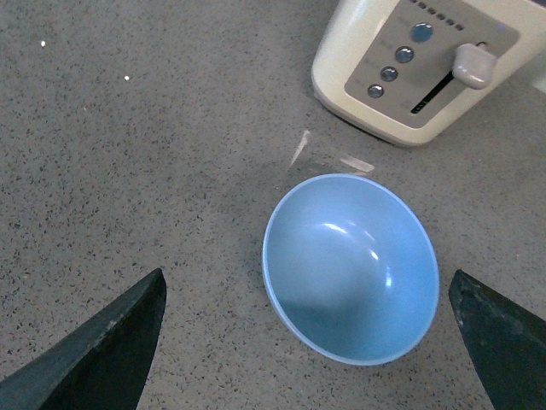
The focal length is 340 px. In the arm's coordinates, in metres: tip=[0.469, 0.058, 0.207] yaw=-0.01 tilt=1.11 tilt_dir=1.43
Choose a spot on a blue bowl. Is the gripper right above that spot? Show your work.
Blue bowl: at (351, 279)
Where the gripper would land: (216, 364)
Offset right in the picture ≈ 0.107 m
Offset up in the picture ≈ 0.071 m
Picture right, in the arm's axes = (cos(yaw), sin(yaw)) = (cos(-0.01), sin(-0.01)) = (1.000, -0.010)
Picture up, in the arm's axes = (-sin(yaw), cos(yaw)) = (0.010, 1.000)
Move = offset right × picture right + offset up × picture up = 0.107 × (1.000, -0.010) + 0.071 × (0.010, 1.000) = (0.108, 0.070) m
Target = tip + move = (0.469, 0.058) + (0.108, 0.070) = (0.577, 0.128) m
Distance to move = √(0.108² + 0.070²) = 0.129 m
Lined up (within 0.02 m)? 0.129 ≥ 0.02, so no
